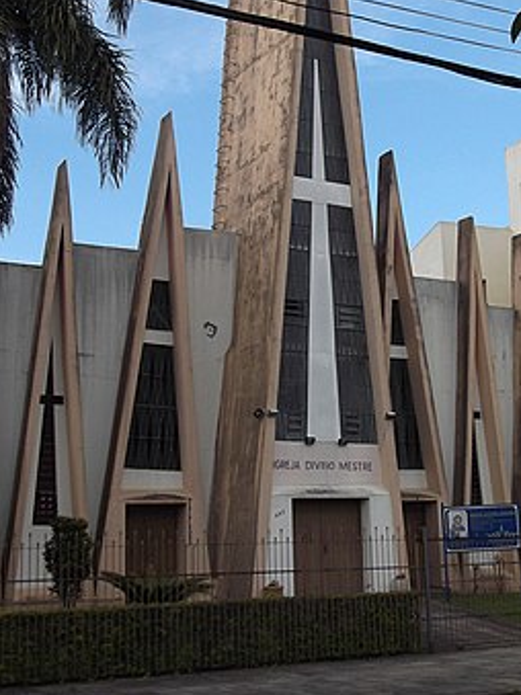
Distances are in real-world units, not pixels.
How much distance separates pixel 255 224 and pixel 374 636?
13007 mm

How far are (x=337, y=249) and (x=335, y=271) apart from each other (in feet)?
1.95

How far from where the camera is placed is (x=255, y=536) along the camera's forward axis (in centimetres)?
2534

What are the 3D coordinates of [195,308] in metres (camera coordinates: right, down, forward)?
(-1.56, -0.95, 28.10)

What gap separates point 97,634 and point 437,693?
4776 mm

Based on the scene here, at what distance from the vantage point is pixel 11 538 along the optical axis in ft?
79.6

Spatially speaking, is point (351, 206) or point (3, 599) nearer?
point (3, 599)

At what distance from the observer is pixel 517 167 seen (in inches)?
1954

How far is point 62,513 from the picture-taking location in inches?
1000

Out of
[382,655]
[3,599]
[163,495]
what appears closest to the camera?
[382,655]

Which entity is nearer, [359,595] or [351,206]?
[359,595]

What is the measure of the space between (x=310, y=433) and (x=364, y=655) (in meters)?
9.61

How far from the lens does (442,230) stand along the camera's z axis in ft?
159

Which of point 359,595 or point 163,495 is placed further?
point 163,495

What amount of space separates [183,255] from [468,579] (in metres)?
10.4

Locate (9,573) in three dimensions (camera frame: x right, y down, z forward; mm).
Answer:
(-5073, 4556, 23903)

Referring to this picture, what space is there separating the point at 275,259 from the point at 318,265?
57.1 inches

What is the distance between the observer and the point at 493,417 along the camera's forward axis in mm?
30795

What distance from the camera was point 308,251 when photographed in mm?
27761

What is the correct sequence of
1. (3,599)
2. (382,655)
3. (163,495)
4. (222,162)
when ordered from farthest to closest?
(222,162)
(163,495)
(3,599)
(382,655)

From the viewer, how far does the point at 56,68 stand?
609 inches

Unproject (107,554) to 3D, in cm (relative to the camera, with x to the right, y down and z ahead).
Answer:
(-326, 443, 2517)

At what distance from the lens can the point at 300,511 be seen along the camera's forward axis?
26.9 metres
